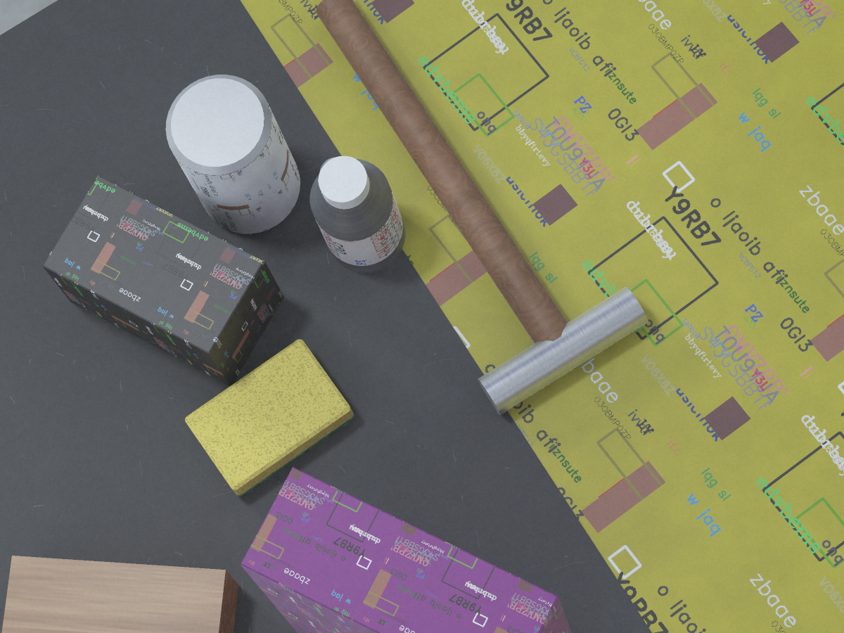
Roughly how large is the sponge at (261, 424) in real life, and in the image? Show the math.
Physical size: about 8.9 cm
Opposite edges: (211, 459), (329, 377)
Size in the image = sqrt((329 - 211)^2 + (459 - 377)^2) = 144 px
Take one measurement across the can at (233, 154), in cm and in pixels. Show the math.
Physical size: about 6.4 cm
Opposite edges: (187, 177), (280, 131)
Size in the image = sqrt((280 - 187)^2 + (177 - 131)^2) = 104 px
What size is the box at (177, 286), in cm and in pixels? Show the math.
Physical size: about 14.2 cm
Opposite edges: (66, 228), (263, 331)
Size in the image = sqrt((263 - 66)^2 + (331 - 228)^2) = 222 px
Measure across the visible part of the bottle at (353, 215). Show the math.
Physical size: about 5.0 cm
Opposite edges: (320, 229), (394, 198)
Size in the image = sqrt((394 - 320)^2 + (229 - 198)^2) = 80 px
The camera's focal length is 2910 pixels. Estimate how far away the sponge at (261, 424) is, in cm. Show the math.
Depth = focal length * physical size / size in the image = 2910 * 8.9 / 144 = 179.9 cm
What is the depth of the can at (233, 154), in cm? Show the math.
Depth = focal length * physical size / size in the image = 2910 * 6.4 / 104 = 179.1 cm
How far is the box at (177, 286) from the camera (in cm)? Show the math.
Depth = focal length * physical size / size in the image = 2910 * 14.2 / 222 = 186.1 cm
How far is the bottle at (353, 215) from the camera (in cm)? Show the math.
Depth = focal length * physical size / size in the image = 2910 * 5.0 / 80 = 181.9 cm
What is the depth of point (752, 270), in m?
1.847
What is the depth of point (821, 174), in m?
1.860
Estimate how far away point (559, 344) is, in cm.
181.9
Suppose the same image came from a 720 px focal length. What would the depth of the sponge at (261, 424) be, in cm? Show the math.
Depth = focal length * physical size / size in the image = 720 * 8.9 / 144 = 44.5 cm
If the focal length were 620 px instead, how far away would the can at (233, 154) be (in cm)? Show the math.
Depth = focal length * physical size / size in the image = 620 * 6.4 / 104 = 38.2 cm
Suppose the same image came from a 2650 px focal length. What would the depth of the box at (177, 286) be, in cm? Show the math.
Depth = focal length * physical size / size in the image = 2650 * 14.2 / 222 = 169.5 cm
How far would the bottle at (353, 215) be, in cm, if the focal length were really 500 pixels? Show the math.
Depth = focal length * physical size / size in the image = 500 * 5.0 / 80 = 31.2 cm
